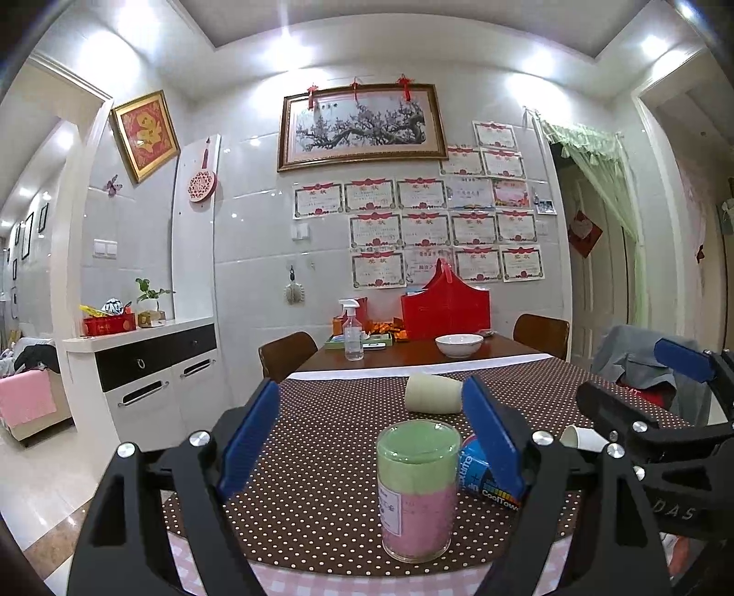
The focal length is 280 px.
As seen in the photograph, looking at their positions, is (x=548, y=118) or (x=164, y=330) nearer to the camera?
(x=164, y=330)

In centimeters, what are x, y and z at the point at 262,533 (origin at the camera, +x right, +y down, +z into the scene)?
(-11.4, 24.3, 21.3)

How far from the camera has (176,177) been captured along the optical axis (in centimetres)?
143.3

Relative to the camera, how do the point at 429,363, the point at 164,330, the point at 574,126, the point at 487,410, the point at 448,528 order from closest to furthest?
the point at 487,410
the point at 448,528
the point at 429,363
the point at 164,330
the point at 574,126

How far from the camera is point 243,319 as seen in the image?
1507 mm

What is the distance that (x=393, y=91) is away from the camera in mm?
1365

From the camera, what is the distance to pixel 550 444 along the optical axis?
65 millimetres

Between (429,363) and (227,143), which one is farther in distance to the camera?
(227,143)

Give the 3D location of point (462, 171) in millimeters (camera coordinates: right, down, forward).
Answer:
(526, -761, 1400)

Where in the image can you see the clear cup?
[418,491]

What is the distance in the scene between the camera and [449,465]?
6.99 inches

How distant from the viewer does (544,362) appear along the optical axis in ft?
2.325

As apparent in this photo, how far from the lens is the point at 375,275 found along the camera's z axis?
1463 millimetres

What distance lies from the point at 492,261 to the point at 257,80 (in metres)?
1.977

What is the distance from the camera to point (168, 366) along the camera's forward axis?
1.037m

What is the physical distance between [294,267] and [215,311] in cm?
56.2

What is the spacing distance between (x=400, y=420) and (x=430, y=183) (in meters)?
1.303

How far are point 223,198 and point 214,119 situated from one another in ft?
2.195
